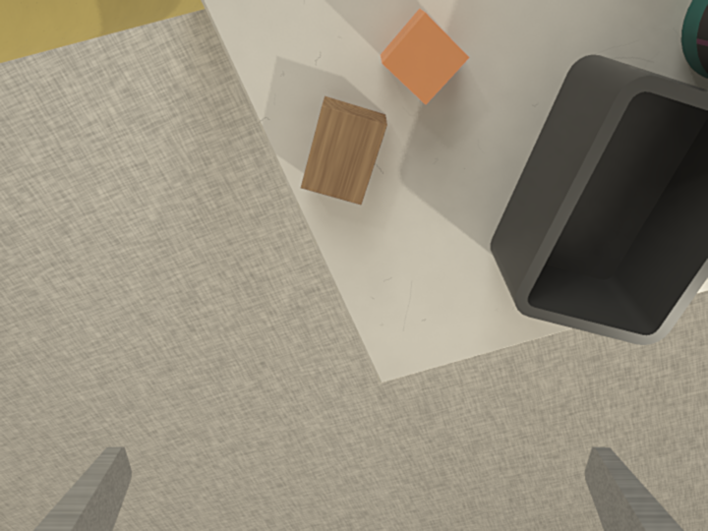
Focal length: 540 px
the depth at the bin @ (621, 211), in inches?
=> 12.7 inches
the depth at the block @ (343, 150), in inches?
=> 11.2 inches
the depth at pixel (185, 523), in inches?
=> 62.6 inches
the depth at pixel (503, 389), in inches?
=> 52.0 inches
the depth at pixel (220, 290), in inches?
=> 47.0 inches
